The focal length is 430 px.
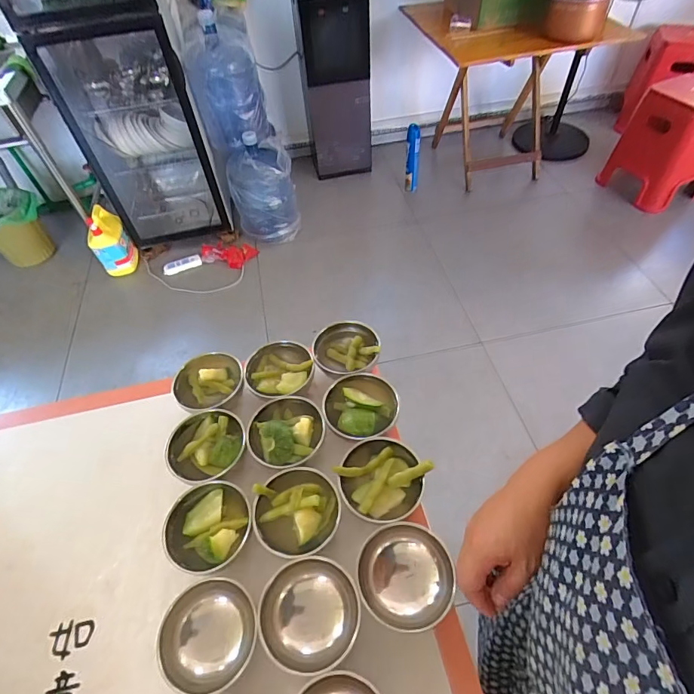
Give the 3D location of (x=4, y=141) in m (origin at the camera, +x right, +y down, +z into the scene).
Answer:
(-1.178, -0.706, 1.480)

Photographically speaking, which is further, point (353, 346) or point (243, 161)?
point (243, 161)

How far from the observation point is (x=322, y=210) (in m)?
1.984

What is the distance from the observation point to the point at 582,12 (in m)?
1.323

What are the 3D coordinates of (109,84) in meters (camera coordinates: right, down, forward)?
(-0.784, -0.866, 1.423)

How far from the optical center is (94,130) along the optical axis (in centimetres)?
154.7

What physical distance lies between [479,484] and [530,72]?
78.13 inches

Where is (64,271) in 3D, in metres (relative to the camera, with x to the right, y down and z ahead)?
(-1.133, -0.304, 1.728)

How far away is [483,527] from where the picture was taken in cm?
42.5

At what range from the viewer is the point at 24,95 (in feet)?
4.812

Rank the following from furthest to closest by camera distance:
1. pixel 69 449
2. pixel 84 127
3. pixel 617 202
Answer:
1. pixel 617 202
2. pixel 84 127
3. pixel 69 449

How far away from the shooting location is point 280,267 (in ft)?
5.873

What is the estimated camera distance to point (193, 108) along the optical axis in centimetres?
154.0

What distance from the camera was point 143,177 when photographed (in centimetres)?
179.2

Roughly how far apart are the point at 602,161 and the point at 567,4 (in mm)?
1026

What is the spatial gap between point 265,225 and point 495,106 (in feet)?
4.393

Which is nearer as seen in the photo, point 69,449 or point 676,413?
point 676,413

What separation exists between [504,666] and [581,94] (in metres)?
2.547

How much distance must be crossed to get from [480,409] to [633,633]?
1.272 meters

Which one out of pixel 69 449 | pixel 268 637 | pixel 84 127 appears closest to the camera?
pixel 268 637

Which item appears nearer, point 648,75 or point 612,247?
point 612,247

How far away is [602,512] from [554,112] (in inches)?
99.99

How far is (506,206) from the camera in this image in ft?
6.408
